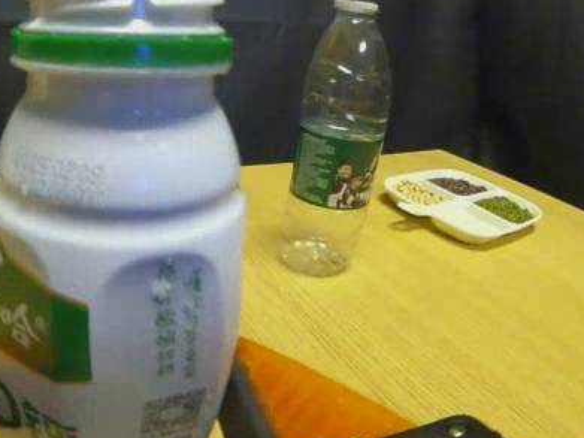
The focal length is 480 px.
Let me know the depth of the spot at pixel (353, 142). A rough figure will do. roughly 295 millimetres
Measure the spot at pixel (169, 36) to the spot at pixel (353, 142), straight line. A rough figure will do. roughly 230 millimetres
how far away is the spot at pixel (169, 36) from the camera in this shot
A rough figure will do. roughly 73 millimetres
Depth estimate for the spot at pixel (175, 277), please. A rough figure will do. roughly 83 millimetres
